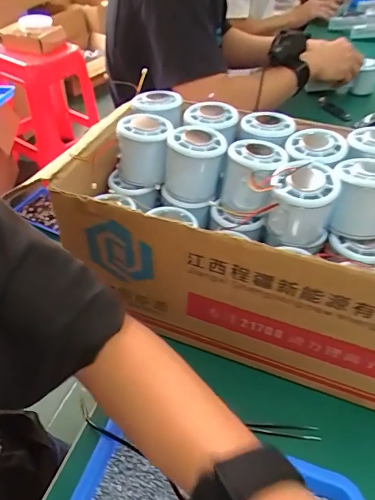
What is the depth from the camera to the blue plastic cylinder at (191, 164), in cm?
40.9
